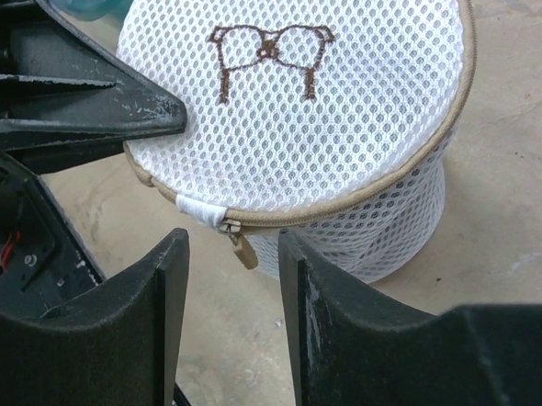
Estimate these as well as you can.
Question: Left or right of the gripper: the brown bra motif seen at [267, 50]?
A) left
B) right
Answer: B)

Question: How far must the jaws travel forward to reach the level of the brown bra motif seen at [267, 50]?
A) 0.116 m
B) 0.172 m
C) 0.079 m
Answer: C)

